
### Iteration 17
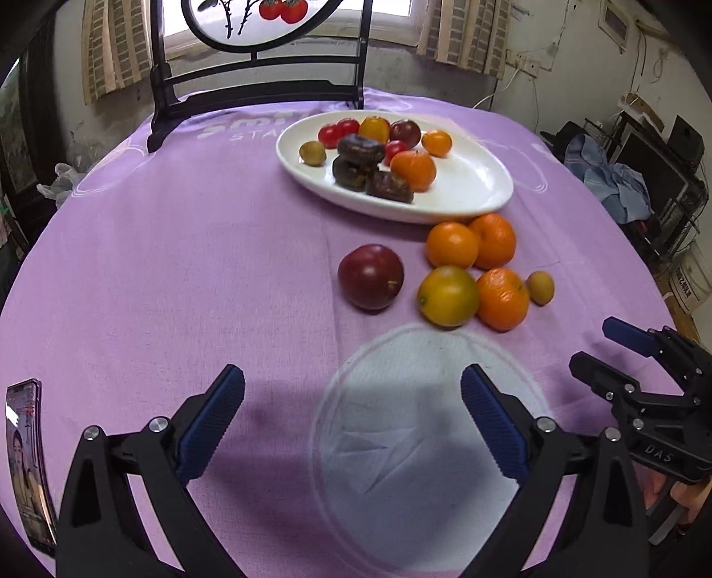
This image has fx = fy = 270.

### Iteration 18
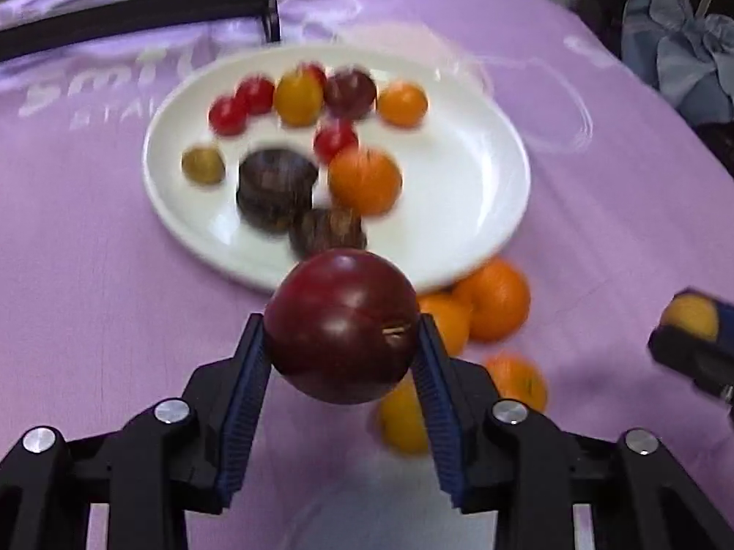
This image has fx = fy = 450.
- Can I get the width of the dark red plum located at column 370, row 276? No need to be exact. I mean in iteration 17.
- 4 cm
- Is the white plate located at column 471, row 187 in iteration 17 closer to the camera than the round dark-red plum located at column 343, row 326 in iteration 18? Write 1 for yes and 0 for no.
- 0
